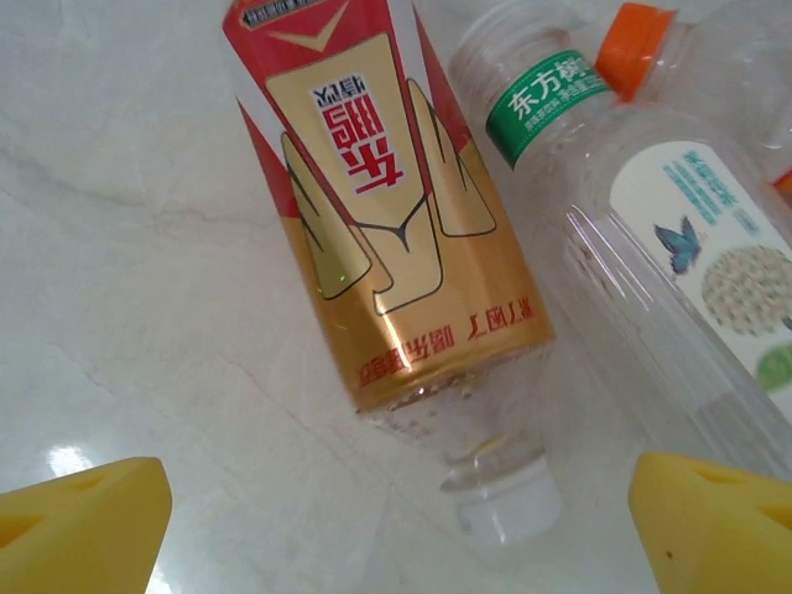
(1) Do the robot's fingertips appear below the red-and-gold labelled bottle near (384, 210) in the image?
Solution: yes
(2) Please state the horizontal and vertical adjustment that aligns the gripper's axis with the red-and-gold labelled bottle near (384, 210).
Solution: left: 0.3 centimetres, up: 3.6 centimetres
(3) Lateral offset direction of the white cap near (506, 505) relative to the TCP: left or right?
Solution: right
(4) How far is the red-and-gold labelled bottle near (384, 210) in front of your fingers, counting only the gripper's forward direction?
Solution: 5.9 centimetres
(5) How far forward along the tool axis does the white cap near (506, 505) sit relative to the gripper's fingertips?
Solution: 2.2 centimetres
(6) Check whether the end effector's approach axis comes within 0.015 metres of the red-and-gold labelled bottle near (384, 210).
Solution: no
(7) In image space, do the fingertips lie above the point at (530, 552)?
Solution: yes
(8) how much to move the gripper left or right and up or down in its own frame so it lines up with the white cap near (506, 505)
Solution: right: 2.9 centimetres, down: 3.2 centimetres
